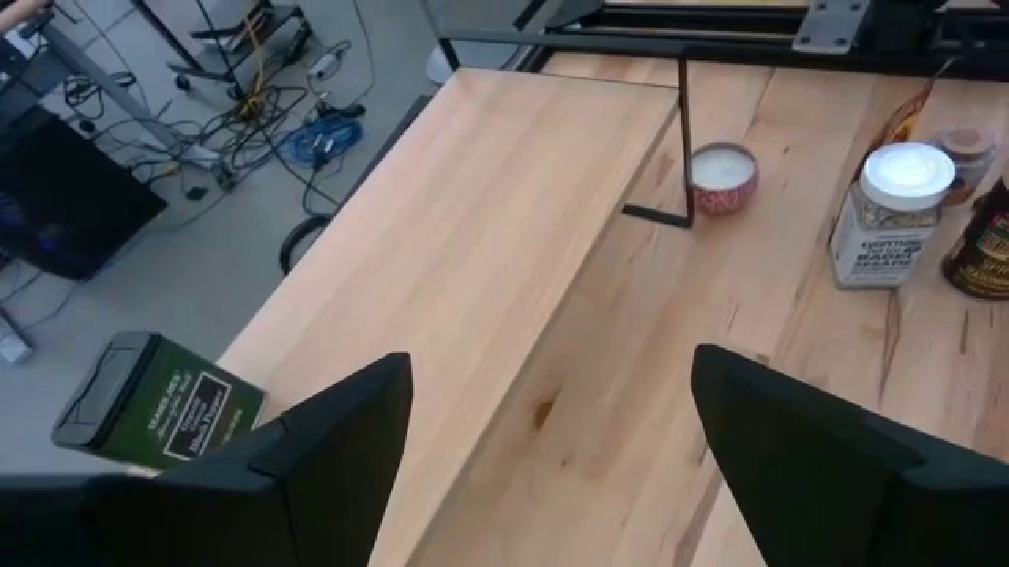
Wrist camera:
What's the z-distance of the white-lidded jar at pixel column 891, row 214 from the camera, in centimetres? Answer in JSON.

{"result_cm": 31}

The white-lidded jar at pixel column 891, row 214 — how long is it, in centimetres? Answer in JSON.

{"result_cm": 11}

